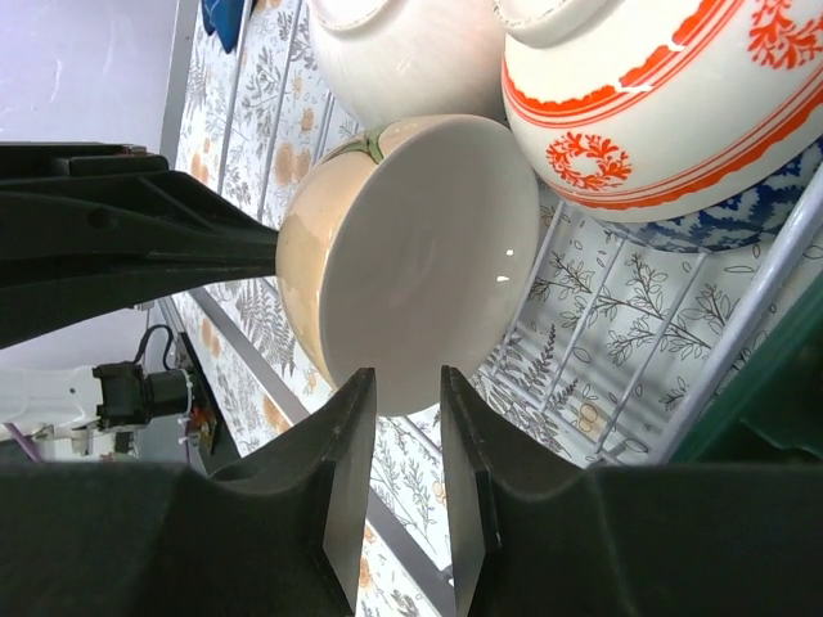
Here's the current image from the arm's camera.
<question>How far ahead of the fingertips, along the gripper's axis, is the white bowl at (395, 58)? (in centimetres) Digits only.</question>
<answer>13.0</answer>
<question>Is the closest approach of the TCP's axis to the white bowl at (395, 58) within 2.2 centimeters?</question>
<answer>no</answer>
